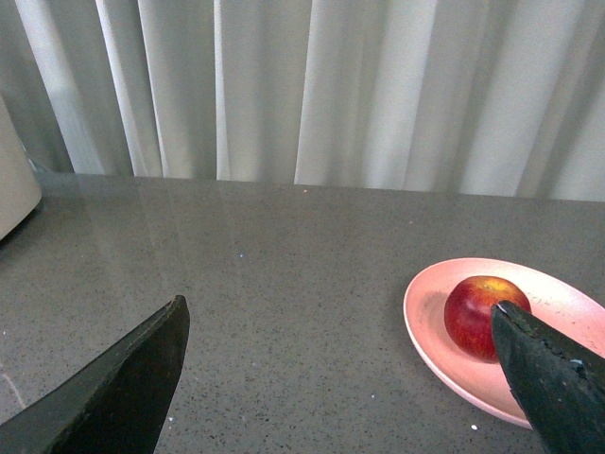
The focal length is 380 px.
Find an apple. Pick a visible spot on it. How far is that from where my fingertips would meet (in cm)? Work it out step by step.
Where the fingertips would meet: at (335, 312), depth ≈ 10.2 cm
Apple: at (478, 311), depth ≈ 35.3 cm
Ahead = object depth − fingertip depth = 35.3 − 10.2 = 25.1 cm
Right of the fingertips ≈ 15.7 cm
Down from the fingertips ≈ 5.3 cm
Distance = √(ahead² + right² + down²) = √(25.1² + 15.7² + 5.3²) = 30.1 cm
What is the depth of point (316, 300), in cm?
45.3
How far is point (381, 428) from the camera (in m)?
0.32
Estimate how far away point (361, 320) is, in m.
0.42
